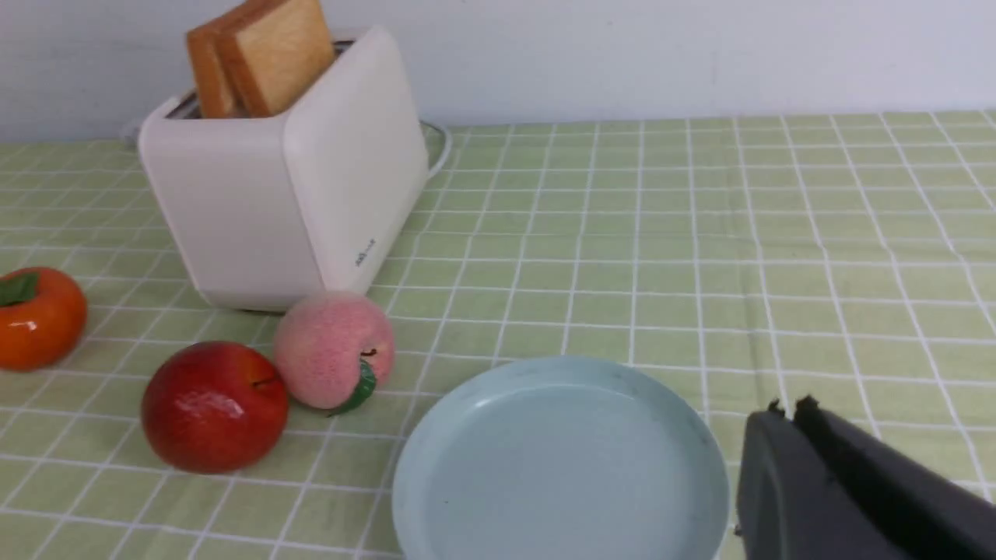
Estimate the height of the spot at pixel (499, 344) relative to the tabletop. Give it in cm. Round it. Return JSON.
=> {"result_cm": 0}
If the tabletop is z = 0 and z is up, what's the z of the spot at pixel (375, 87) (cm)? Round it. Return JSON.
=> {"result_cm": 15}
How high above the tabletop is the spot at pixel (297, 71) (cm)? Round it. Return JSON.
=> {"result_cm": 18}
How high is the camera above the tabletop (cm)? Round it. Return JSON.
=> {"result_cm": 35}
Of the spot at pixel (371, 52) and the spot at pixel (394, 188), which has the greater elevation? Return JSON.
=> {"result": "spot at pixel (371, 52)"}
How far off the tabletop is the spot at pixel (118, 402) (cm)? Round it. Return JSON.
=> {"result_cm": 0}
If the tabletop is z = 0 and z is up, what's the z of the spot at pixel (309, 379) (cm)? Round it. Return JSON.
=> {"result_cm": 5}
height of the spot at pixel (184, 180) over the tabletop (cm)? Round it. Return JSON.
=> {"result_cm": 14}
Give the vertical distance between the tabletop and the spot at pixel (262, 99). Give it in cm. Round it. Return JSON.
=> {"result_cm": 18}
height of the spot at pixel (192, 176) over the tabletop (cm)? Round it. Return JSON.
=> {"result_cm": 14}
